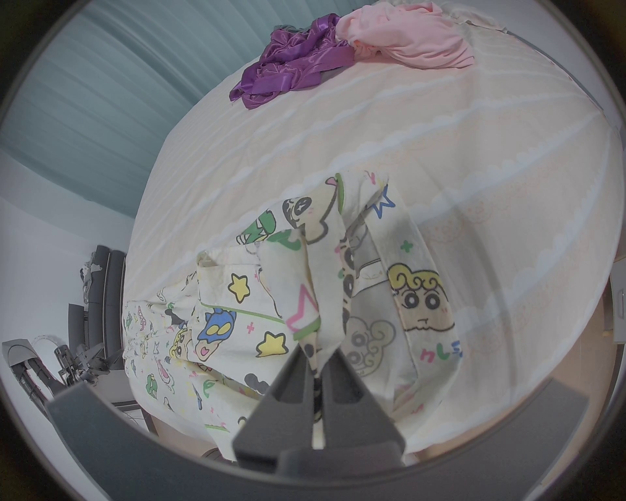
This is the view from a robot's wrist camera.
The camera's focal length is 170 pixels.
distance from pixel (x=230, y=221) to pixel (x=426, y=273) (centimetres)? About 19.1 cm.
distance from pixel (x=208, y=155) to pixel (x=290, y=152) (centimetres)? About 22.1 cm.
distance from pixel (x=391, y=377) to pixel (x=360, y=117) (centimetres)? About 23.1 cm.
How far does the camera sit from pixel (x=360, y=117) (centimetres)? About 14.9 cm.
